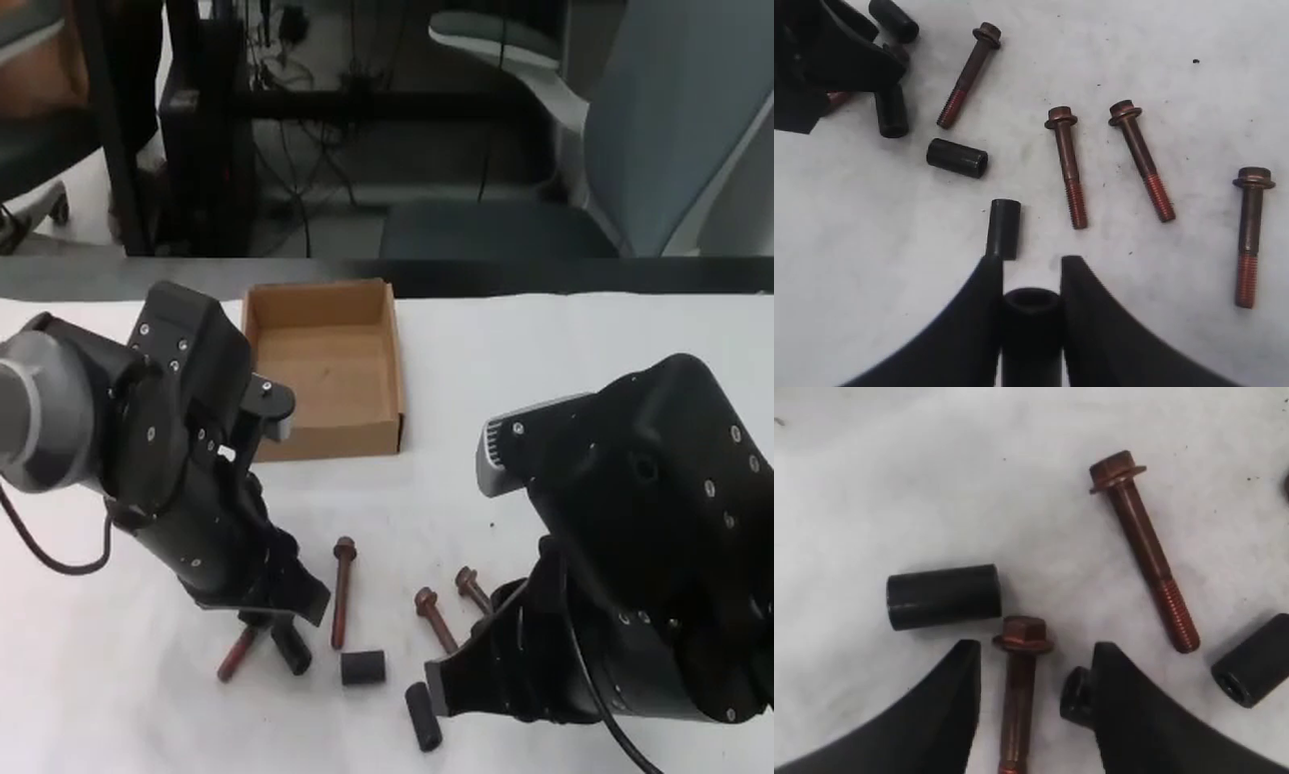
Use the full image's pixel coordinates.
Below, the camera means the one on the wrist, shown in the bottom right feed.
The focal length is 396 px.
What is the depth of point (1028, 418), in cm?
14.5
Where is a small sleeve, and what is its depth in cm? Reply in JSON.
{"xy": [1076, 697], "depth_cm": 13.3}
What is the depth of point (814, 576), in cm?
13.4
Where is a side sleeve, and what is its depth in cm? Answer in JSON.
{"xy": [942, 597], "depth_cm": 12.5}
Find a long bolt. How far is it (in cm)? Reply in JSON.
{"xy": [1144, 549], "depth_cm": 14.0}
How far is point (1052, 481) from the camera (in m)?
0.146
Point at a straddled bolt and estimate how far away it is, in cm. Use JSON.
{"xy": [1018, 693], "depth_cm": 13.3}
